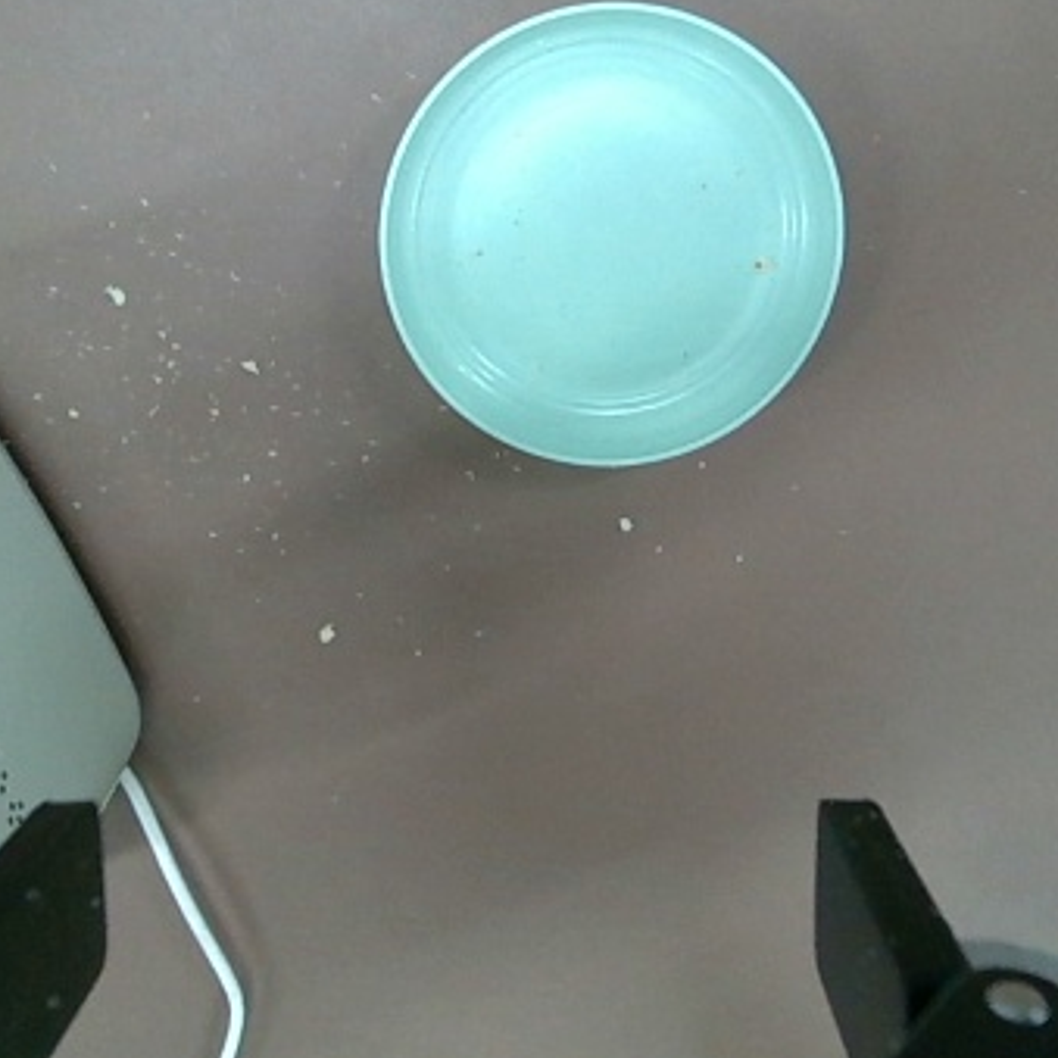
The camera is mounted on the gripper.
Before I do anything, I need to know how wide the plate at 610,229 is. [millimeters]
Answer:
Best guess: 197mm.
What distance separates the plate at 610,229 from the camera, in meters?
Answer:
Somewhere near 0.530m.
